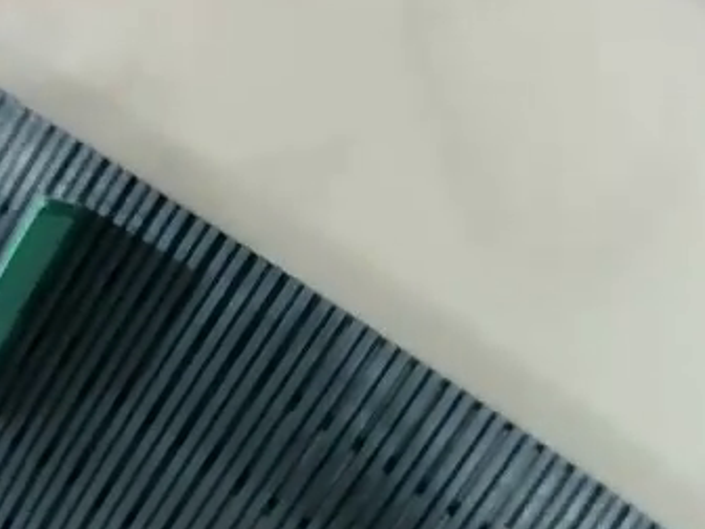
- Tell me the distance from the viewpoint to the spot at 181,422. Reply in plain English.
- The camera is separated from the spot at 181,422 by 31.1 cm.
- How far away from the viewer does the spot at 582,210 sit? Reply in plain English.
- Along the camera's viewing axis, the spot at 582,210 is 33.8 cm out.
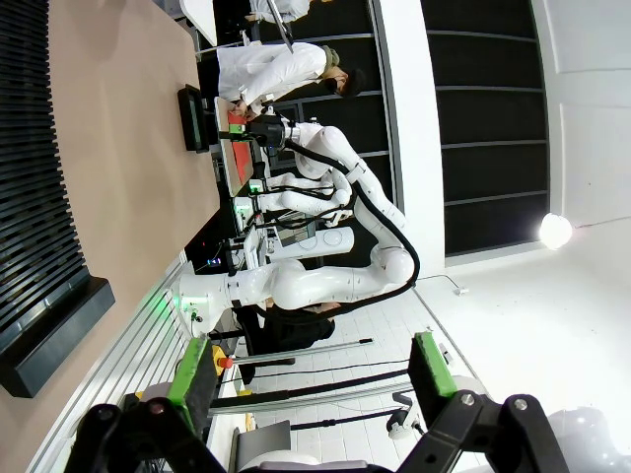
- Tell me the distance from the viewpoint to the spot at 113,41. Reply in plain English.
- The camera is separated from the spot at 113,41 by 46.6 cm.
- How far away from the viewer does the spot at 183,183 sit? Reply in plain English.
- Along the camera's viewing axis, the spot at 183,183 is 81.3 cm out.
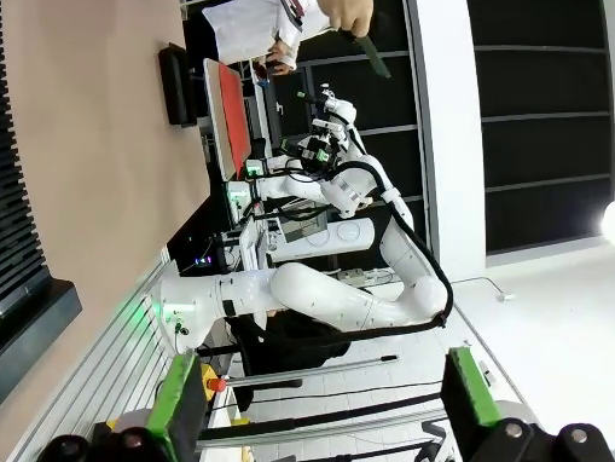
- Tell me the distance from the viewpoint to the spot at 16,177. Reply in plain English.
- The camera is separated from the spot at 16,177 by 32.1 cm.
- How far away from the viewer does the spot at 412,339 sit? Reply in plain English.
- Along the camera's viewing axis, the spot at 412,339 is 448.1 cm out.
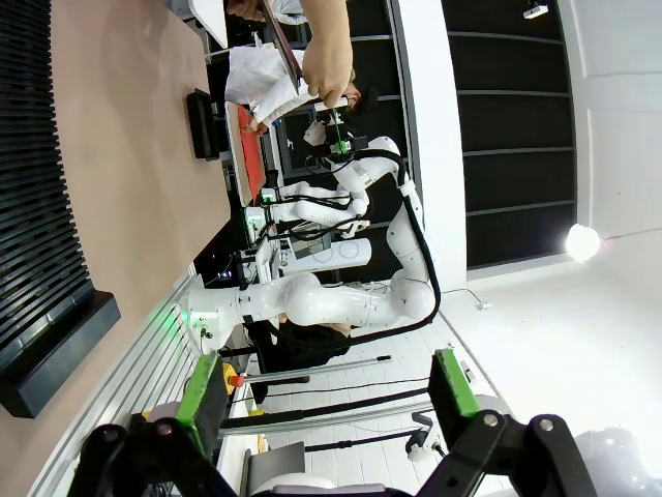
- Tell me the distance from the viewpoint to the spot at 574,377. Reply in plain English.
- The camera is separated from the spot at 574,377 by 318.2 cm.
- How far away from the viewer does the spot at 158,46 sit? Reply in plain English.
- Along the camera's viewing axis, the spot at 158,46 is 63.7 cm out.
